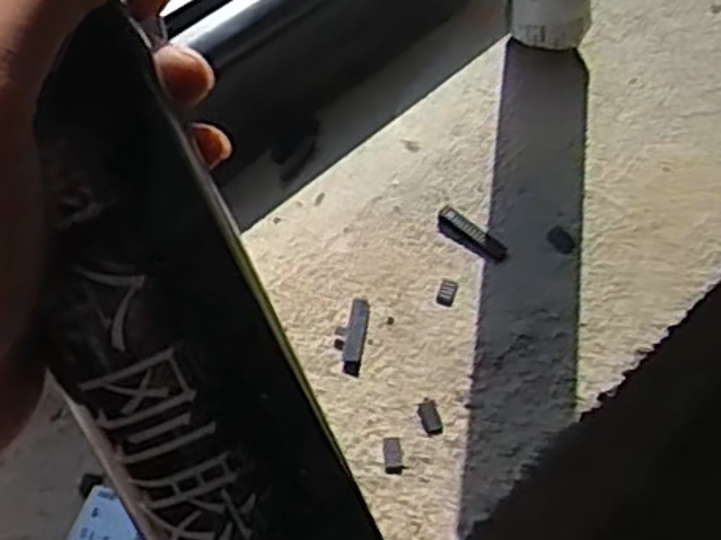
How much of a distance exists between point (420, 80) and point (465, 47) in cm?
3.6

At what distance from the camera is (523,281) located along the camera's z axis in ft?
1.438

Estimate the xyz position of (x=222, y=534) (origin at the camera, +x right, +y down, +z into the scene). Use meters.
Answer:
(-0.030, 0.057, 0.205)

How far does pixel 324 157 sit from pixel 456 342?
12.2 centimetres

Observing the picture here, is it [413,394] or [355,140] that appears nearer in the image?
[413,394]

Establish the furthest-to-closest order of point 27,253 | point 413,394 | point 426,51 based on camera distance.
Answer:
point 426,51 > point 413,394 > point 27,253

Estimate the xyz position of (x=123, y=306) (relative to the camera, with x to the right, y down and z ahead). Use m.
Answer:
(-0.049, 0.008, 0.194)

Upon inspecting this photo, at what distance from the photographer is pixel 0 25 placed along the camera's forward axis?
0.526 ft

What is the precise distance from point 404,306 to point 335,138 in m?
0.105

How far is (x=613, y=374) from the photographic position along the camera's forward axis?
1.348 feet

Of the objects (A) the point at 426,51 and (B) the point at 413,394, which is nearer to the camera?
(B) the point at 413,394

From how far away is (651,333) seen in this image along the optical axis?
0.423 meters

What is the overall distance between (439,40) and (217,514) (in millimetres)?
373

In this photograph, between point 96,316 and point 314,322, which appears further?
point 314,322

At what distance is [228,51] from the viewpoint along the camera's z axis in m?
0.449

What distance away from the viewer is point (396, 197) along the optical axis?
46.7 centimetres

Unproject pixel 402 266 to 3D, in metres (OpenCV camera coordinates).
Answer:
(0.020, -0.002, 0.445)

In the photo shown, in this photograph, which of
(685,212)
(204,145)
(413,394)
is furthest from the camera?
(685,212)

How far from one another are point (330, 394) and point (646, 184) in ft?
0.624

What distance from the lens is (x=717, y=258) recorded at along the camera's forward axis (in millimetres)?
446

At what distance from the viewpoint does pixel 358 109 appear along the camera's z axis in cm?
49.5

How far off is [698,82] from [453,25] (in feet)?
0.442

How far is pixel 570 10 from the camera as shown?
0.487m
